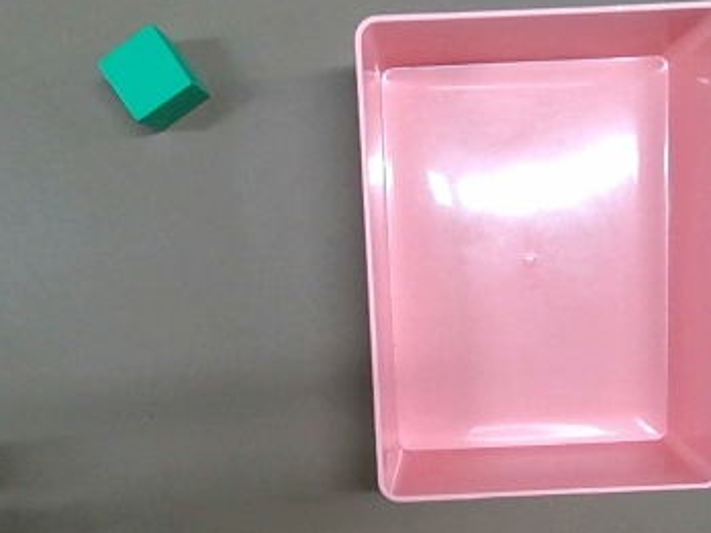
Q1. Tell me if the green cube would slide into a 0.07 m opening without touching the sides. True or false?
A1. true

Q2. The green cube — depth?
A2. 0.553 m

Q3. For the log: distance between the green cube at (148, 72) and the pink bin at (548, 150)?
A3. 0.296 m

